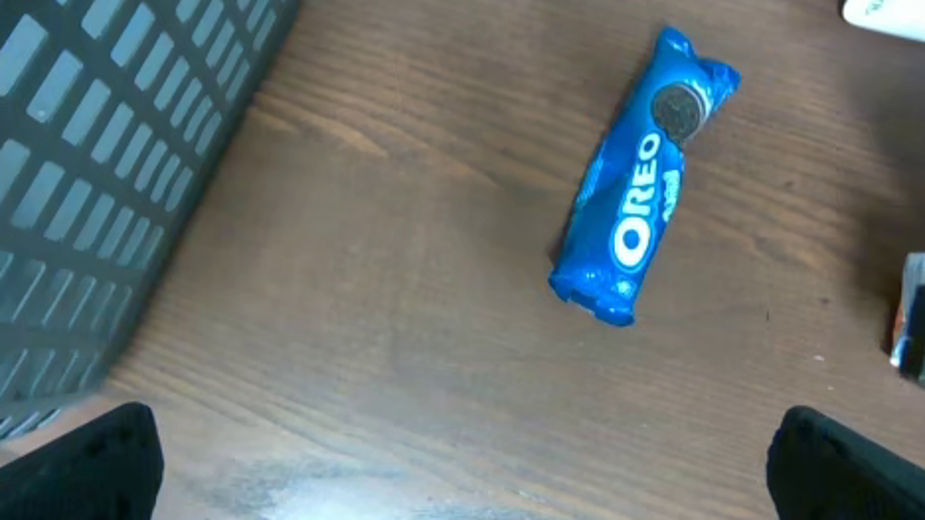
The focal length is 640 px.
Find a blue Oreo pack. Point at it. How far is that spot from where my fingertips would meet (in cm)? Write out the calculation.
Where the fingertips would meet: pixel (455, 442), depth ≈ 9.5 cm
Blue Oreo pack: pixel (625, 202), depth ≈ 38.4 cm
Forward = object depth - fingertip depth = 38.4 - 9.5 = 28.9 cm
Right of the fingertips ≈ 9.9 cm
Down from the fingertips ≈ -4.1 cm
Straight-line distance = √(forward² + right² + down²) = √(28.9² + 9.9² + (-4.1)²) = 30.8 cm
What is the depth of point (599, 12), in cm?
45.3
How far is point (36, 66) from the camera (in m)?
0.21
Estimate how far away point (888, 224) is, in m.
0.41
